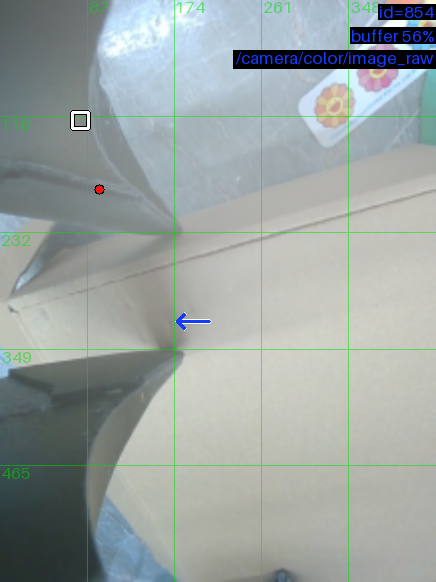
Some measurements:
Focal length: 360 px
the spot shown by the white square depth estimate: 5 centimetres.
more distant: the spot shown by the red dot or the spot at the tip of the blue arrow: The spot at the tip of the blue arrow.
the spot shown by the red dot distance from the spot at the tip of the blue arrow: 7 centimetres.
